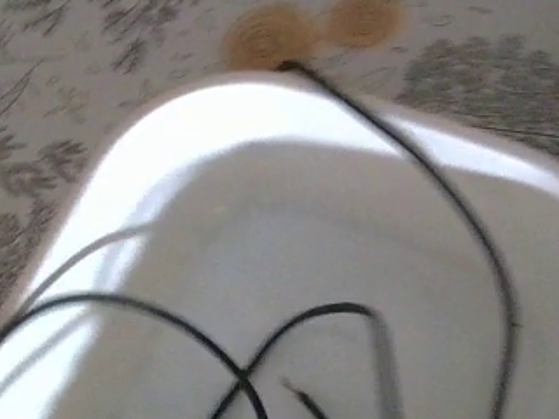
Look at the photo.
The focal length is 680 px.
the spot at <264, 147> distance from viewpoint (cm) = 23.0
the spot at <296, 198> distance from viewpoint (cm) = 25.0
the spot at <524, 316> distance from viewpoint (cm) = 22.0
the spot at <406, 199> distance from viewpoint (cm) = 22.1
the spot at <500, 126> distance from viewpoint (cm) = 25.7
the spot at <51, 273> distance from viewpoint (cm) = 19.6
